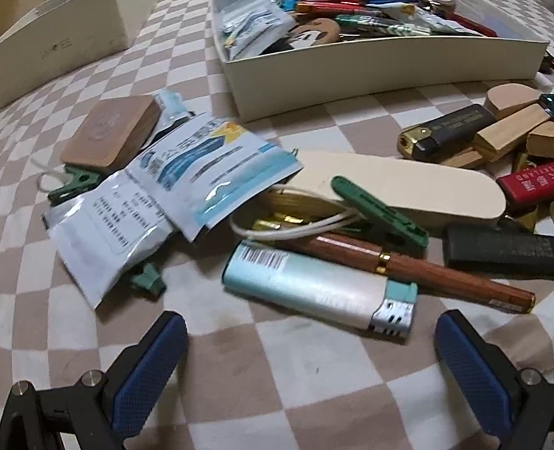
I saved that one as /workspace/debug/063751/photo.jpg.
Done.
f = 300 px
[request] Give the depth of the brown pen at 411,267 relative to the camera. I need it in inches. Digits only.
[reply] 5
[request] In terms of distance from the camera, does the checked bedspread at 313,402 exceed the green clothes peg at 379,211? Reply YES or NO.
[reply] NO
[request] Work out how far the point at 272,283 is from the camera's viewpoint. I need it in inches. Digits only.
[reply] 5
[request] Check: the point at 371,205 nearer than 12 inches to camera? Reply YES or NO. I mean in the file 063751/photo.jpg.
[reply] YES
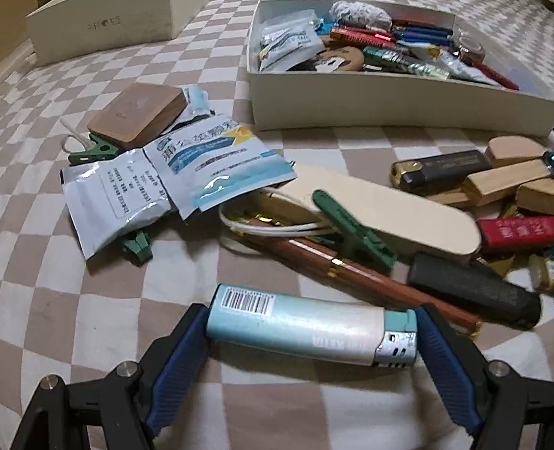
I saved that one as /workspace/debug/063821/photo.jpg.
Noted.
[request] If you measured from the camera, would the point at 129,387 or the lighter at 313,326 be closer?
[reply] point at 129,387
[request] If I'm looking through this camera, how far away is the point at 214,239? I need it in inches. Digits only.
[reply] 6
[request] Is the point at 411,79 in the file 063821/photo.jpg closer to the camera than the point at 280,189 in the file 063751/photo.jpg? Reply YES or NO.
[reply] NO
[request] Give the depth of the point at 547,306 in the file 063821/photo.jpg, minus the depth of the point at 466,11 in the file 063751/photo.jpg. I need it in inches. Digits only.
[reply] -6
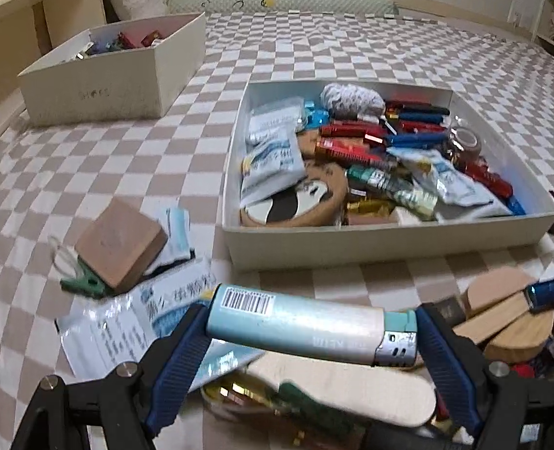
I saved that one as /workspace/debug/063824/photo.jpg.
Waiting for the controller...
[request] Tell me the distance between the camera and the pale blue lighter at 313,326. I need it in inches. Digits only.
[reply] 4
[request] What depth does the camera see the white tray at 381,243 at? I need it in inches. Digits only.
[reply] 8
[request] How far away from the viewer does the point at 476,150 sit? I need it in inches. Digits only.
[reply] 11
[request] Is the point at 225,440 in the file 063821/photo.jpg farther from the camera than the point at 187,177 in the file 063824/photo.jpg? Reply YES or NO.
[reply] NO
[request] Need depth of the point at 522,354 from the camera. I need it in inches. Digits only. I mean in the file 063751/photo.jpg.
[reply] 3
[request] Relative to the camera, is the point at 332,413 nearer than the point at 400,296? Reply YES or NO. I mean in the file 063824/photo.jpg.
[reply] YES
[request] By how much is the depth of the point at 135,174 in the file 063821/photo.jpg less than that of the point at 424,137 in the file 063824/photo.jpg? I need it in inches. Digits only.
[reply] 5
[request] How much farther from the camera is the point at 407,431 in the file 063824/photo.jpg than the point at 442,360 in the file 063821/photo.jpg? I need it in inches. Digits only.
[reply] 2
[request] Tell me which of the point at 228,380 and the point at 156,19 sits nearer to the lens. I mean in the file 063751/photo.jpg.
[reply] point at 228,380
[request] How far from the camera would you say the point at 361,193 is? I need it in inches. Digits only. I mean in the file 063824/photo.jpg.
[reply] 10
